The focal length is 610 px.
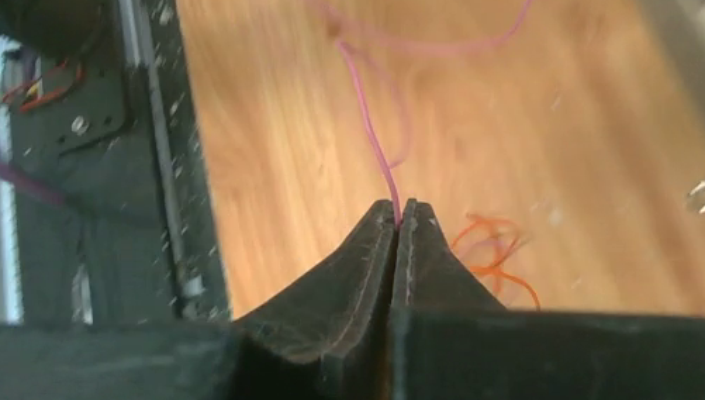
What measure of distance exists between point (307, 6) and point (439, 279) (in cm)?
37.2

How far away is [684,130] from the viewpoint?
325mm

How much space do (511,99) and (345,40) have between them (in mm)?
124

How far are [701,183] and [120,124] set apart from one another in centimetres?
38.8

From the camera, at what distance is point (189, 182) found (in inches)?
17.37

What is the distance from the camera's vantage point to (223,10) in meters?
0.46

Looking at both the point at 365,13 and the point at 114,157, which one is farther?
the point at 114,157

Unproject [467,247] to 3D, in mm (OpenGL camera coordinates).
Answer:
(69, -28, -358)

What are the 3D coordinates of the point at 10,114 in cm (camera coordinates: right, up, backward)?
(-26.4, 6.8, -49.5)

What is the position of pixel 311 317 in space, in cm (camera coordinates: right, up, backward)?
(-0.5, -1.5, -8.1)

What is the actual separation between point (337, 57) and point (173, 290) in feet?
0.63

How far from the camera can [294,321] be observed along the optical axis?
7.9cm

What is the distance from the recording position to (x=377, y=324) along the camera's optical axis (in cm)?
8.4

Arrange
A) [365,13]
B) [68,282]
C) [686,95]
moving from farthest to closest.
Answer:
[68,282], [365,13], [686,95]

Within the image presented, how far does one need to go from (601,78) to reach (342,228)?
185 millimetres

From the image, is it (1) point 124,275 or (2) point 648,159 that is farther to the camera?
(1) point 124,275

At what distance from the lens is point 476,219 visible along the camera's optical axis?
0.36 meters

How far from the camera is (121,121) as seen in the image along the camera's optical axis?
45.3cm

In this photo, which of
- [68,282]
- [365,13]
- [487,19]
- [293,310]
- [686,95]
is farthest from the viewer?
[68,282]

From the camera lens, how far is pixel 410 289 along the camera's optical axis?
9.0cm

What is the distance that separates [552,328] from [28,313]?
484mm

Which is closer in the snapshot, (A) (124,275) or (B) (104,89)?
(A) (124,275)

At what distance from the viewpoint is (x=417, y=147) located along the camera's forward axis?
1.249ft
